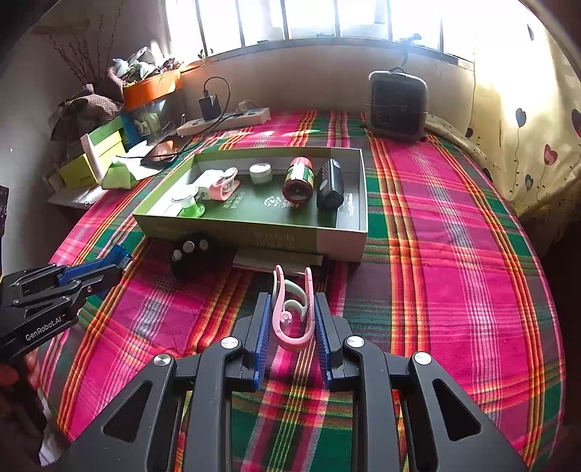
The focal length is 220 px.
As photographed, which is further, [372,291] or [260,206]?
[260,206]

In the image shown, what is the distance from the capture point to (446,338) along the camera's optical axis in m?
0.122

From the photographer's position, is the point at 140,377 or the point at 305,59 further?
the point at 305,59

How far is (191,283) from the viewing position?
18.3 centimetres

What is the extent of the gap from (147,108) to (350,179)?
660 millimetres

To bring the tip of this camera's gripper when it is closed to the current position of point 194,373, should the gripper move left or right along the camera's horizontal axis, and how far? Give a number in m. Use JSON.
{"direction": "left", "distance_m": 0.034}

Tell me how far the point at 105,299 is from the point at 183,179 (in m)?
0.194

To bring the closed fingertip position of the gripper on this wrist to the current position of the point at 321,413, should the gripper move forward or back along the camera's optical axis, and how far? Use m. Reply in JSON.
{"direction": "back", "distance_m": 0.024}

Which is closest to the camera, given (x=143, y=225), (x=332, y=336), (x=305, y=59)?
(x=332, y=336)

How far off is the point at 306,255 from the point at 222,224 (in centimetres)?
7.4

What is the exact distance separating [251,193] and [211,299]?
141mm

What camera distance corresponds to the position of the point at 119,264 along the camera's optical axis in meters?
0.153

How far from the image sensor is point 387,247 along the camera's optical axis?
18.7 cm

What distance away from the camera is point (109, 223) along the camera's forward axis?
27.5 cm

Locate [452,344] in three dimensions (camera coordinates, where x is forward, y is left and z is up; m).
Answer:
(0.118, -0.119, -0.073)

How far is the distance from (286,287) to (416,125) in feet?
1.276

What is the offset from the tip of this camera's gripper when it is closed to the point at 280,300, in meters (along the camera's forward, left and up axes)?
(-0.017, 0.005, 0.008)

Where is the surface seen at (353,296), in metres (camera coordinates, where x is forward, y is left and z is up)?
(0.160, -0.048, -0.040)

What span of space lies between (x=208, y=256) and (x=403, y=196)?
0.735 ft

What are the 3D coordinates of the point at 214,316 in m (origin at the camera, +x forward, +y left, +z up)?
(0.159, 0.058, -0.056)

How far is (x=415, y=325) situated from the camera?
135 mm

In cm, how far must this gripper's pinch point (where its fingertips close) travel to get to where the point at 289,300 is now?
1.4

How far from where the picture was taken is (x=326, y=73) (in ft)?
1.511

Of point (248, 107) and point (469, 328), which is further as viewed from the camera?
point (248, 107)

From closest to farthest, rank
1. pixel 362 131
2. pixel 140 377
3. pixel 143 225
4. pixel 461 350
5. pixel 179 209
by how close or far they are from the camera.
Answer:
pixel 140 377 → pixel 461 350 → pixel 143 225 → pixel 179 209 → pixel 362 131

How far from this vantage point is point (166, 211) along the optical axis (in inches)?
10.23

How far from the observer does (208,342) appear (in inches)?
5.65
